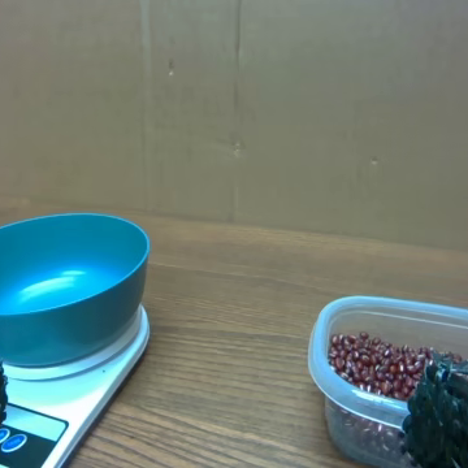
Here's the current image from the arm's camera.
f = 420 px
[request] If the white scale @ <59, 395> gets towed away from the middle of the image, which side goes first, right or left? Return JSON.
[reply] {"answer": "left"}
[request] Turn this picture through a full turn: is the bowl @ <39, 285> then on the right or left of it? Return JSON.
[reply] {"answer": "left"}
